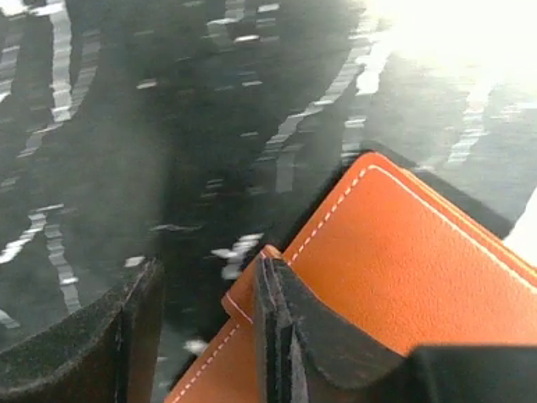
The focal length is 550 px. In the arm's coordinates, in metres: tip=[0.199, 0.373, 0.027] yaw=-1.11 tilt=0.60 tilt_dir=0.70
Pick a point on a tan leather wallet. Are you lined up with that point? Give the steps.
Tan leather wallet: at (386, 250)
Going straight down, the gripper lands at: (215, 252)
Error right in the picture: about 0.048 m
Error up in the picture: about 0.006 m
Picture right, in the arm's axes = (cos(yaw), sin(yaw)) = (cos(-1.11), sin(-1.11)) = (0.445, -0.896)
Picture up, in the arm's axes = (-sin(yaw), cos(yaw)) = (0.896, 0.445)
Move = error right * picture right + error up * picture up = 0.048 * (0.445, -0.896) + 0.006 * (0.896, 0.445) = (0.027, -0.040) m
Goal = tip + move = (0.199, 0.373) + (0.027, -0.040) = (0.226, 0.333) m
Distance to move = sqrt(0.027^2 + (-0.040)^2) = 0.048 m
Lined up (within 0.02 m)? 0.048 >= 0.02, so no
